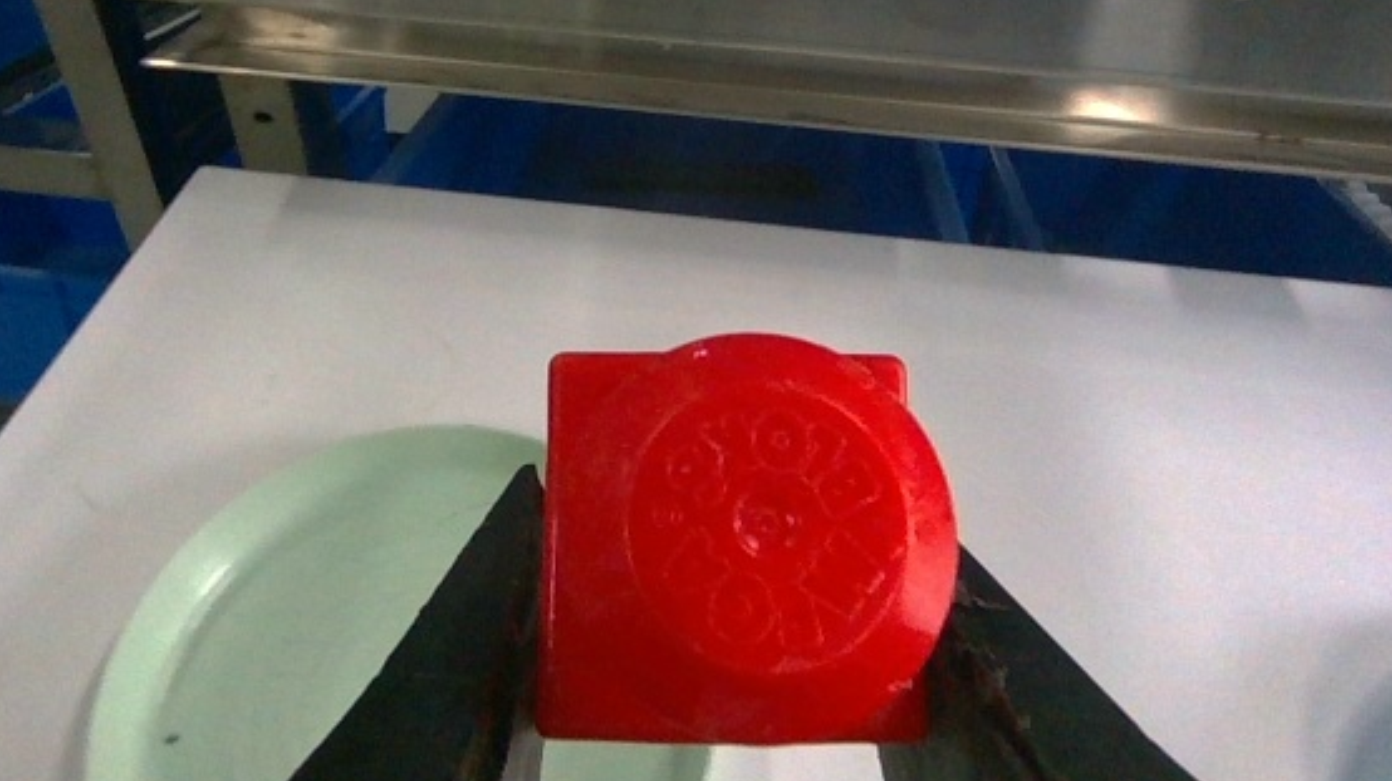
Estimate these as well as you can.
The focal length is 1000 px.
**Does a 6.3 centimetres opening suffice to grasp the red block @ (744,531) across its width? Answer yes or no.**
yes

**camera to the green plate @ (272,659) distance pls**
Measured from the camera, the green plate @ (272,659) is 12.5 inches away.

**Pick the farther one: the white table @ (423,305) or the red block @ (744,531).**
Of the white table @ (423,305) and the red block @ (744,531), the more remote from the camera is the white table.

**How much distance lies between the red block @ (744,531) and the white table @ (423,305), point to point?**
distance from the red block @ (744,531) to the white table @ (423,305) is roughly 15.1 inches

